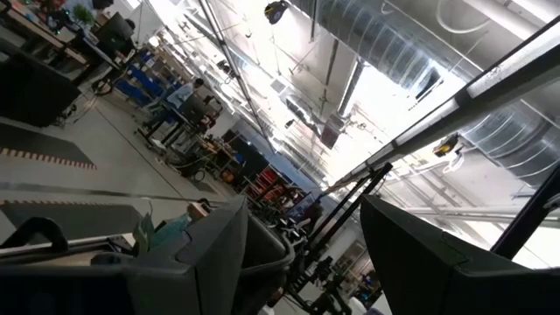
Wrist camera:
Query: Give the depth of pixel x=471, y=94 relative to the camera. (in m) Round it. Format: JSON
Result: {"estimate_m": 1.5}
Query: between pixel x=386, y=109 and pixel x=396, y=60 which is further from camera
Format: JSON
Result: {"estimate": "pixel x=386, y=109"}
Query: what depth is pixel x=458, y=228 at
(in m) Round it. Format: JSON
Result: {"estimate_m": 4.1}
Query: Straight-line distance, pixel x=386, y=109 to pixel x=471, y=94 in m? Round it. Format: JSON
Result: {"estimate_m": 1.9}
Query: What depth does the camera see pixel x=324, y=18 at in m? Round it. Format: JSON
Result: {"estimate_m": 2.5}
Query: How far does pixel x=458, y=228 sit from pixel x=396, y=60 in m? Round it. Format: JSON
Result: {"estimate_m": 3.0}
